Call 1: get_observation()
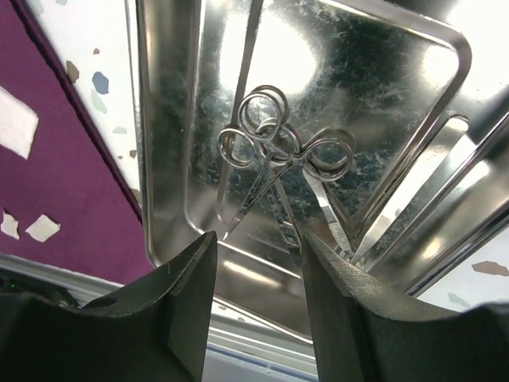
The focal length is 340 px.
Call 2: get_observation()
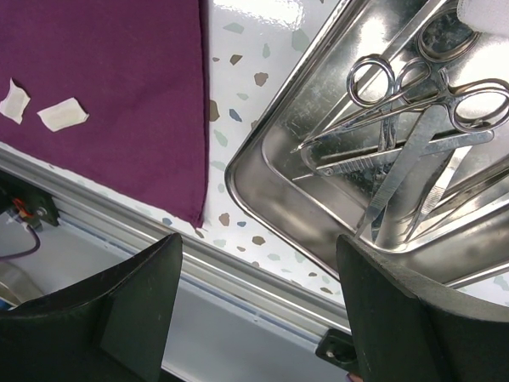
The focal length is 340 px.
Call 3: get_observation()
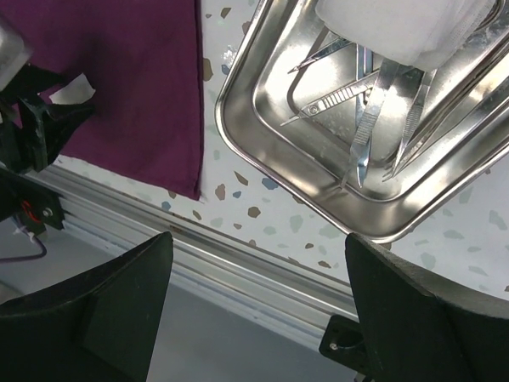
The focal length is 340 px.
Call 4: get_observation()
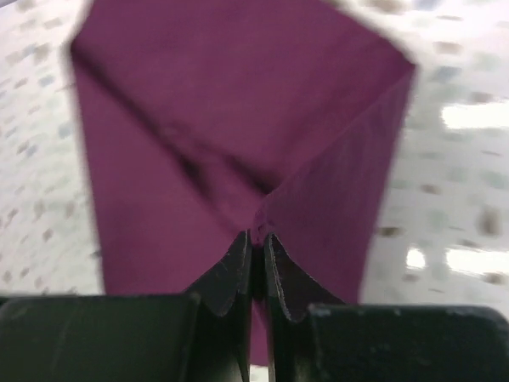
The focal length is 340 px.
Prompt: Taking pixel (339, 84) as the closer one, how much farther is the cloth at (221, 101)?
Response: approx. 2.2 inches

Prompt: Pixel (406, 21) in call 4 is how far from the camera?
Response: approx. 10.7 inches

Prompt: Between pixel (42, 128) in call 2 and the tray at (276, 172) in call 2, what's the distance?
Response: approx. 10.6 inches

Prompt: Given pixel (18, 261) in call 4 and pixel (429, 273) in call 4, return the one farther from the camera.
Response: pixel (18, 261) in call 4

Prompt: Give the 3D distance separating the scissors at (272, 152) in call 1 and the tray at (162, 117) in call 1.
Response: approx. 2.5 inches

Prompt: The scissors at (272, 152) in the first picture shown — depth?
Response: approx. 7.6 inches

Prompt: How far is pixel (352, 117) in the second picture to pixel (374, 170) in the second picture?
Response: approx. 1.7 inches

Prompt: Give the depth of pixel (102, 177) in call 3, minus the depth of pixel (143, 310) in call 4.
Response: 15.1 inches

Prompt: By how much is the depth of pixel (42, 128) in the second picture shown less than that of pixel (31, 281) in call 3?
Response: 13.9 inches

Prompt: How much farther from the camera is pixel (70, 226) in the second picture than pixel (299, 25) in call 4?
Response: 7.6 inches

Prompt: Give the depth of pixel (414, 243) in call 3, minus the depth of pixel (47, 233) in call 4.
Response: -10.3 inches

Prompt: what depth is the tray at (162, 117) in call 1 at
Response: approx. 7.0 inches

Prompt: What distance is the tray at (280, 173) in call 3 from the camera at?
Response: approx. 10.3 inches

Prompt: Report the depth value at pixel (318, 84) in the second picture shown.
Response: approx. 8.1 inches

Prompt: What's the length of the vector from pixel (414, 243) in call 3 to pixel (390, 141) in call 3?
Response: approx. 3.7 inches

